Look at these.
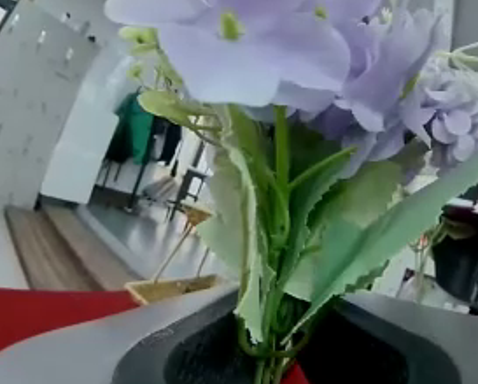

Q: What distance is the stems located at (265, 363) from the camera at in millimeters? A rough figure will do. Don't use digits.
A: Ninety-five millimetres
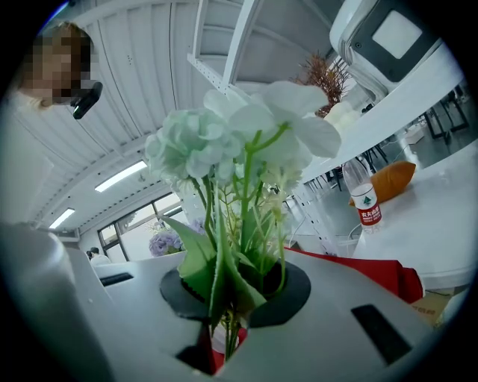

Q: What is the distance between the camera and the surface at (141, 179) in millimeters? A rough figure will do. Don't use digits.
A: Two thousand thirty-six millimetres
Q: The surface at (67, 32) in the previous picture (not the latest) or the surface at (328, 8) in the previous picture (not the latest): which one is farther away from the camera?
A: The surface at (67, 32) in the previous picture (not the latest)
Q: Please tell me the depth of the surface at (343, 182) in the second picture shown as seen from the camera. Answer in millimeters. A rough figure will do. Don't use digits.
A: One thousand seven hundred eighteen millimetres
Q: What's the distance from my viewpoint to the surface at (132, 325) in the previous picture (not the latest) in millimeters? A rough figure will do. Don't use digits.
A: Seventy-nine millimetres
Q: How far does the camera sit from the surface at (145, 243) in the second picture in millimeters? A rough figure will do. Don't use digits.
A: Two thousand four hundred thirty-three millimetres
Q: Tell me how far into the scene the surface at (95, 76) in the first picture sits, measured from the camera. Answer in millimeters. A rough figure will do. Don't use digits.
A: Two thousand five hundred twenty-seven millimetres
